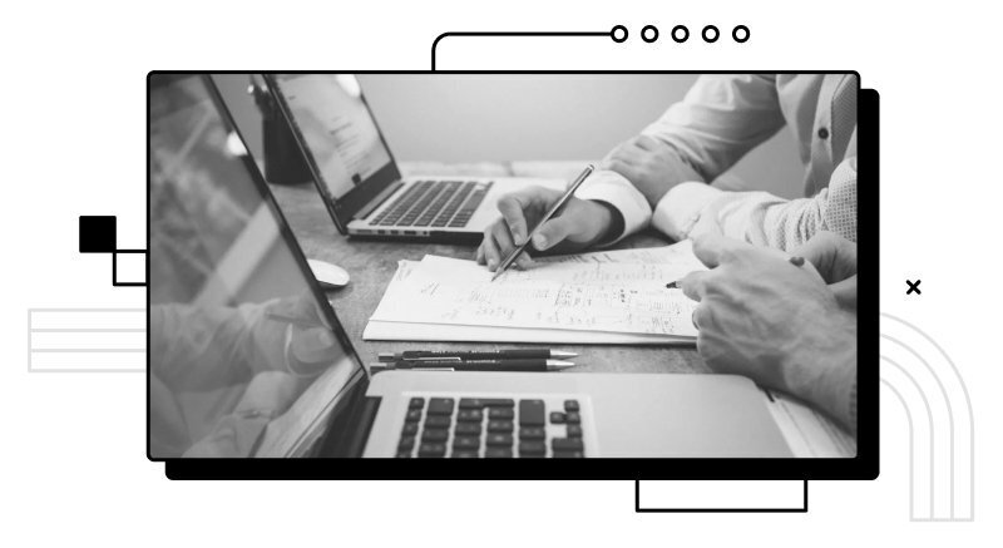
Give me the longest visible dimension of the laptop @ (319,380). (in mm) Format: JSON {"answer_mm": 421}
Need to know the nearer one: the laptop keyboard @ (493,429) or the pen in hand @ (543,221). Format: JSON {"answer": "laptop keyboard"}
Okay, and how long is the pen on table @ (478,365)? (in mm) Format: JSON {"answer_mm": 136}
